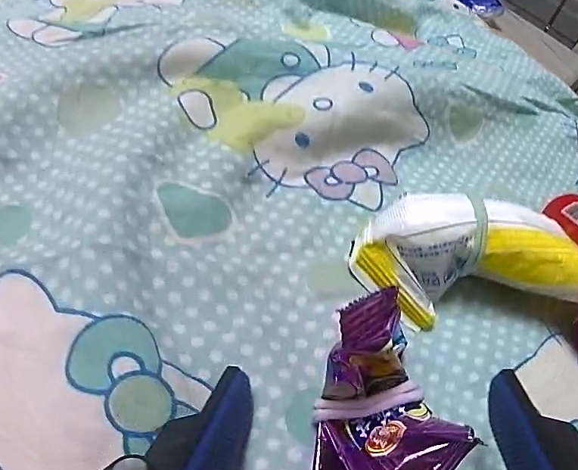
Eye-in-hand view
* **larger camera distance the spot at pixel (x=195, y=22) or the spot at pixel (x=112, y=188):** spot at pixel (x=195, y=22)
* **additional distance the spot at pixel (x=524, y=77) beyond the spot at pixel (x=60, y=143) (inches):** 6.5
* **extra camera distance the spot at pixel (x=491, y=57) compared to the spot at pixel (x=521, y=92) (inches):** 2.8
* **the spot at pixel (x=530, y=215) depth estimate (inches):** 6.2
* **the spot at pixel (x=195, y=22) / the spot at pixel (x=524, y=77) distance (inches):** 9.9
